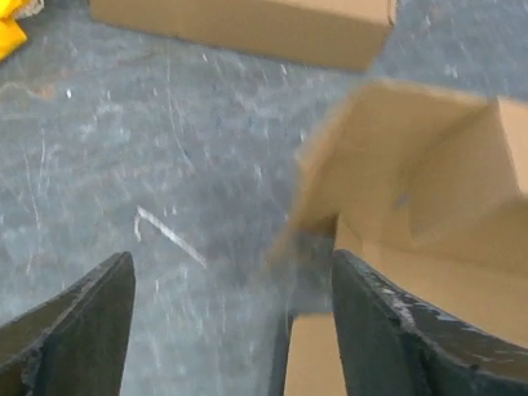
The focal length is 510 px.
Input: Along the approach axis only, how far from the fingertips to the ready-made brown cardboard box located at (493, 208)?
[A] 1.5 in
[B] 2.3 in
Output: B
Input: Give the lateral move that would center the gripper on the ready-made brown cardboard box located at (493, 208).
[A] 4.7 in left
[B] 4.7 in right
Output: B
